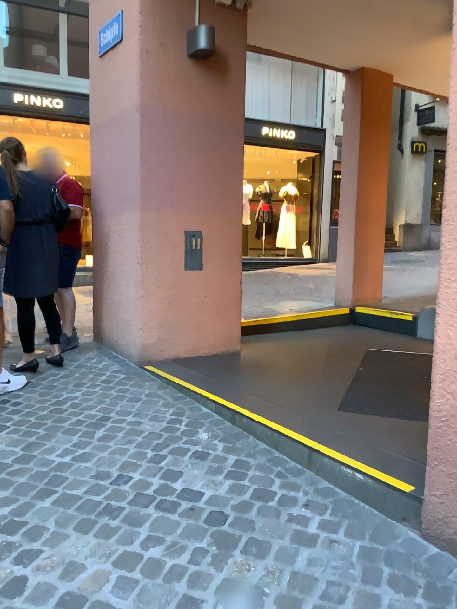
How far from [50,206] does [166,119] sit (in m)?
1.05

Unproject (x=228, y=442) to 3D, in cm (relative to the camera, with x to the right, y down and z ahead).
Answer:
(0, 72, 254)

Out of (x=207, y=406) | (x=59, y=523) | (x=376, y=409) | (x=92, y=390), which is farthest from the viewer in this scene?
(x=92, y=390)

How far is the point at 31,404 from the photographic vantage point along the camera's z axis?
9.99 feet

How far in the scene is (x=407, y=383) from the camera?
3.30 metres

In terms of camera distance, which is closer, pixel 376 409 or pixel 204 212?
pixel 376 409

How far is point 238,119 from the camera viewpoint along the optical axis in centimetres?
401

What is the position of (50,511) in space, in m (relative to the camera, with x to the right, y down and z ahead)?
(-0.70, 0.84, 2.00)

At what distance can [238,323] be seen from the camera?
14.3 feet

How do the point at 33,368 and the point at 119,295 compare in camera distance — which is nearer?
the point at 33,368

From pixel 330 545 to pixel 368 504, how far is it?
0.94 ft

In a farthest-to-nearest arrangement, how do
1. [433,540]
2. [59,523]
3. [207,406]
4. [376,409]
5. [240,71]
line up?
[240,71] → [207,406] → [376,409] → [59,523] → [433,540]

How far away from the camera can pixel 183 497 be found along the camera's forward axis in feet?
6.79

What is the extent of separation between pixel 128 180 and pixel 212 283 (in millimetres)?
1010

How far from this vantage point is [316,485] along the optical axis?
214 cm

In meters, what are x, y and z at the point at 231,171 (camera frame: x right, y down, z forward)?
(0.03, -1.01, 4.05)

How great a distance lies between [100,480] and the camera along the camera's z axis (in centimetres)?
220

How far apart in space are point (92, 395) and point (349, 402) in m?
1.57

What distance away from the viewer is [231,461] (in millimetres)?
2346

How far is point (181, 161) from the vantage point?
3791 mm

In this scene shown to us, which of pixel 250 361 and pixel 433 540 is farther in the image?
pixel 250 361

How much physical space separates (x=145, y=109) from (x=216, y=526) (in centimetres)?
280

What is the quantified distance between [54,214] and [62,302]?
75 cm
